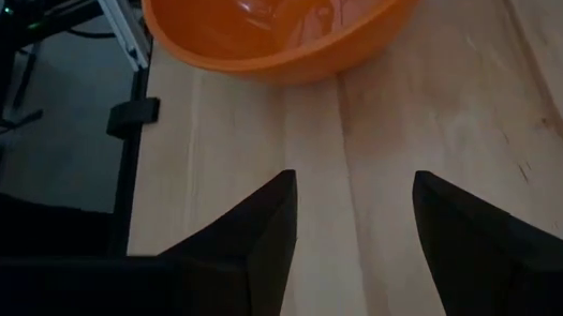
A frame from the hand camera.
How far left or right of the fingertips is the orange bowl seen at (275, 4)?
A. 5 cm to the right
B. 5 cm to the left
B.
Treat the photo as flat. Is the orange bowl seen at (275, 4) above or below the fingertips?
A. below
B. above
B.
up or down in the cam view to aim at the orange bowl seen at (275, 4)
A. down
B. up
B.
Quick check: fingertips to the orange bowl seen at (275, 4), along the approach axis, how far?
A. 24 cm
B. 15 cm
A.
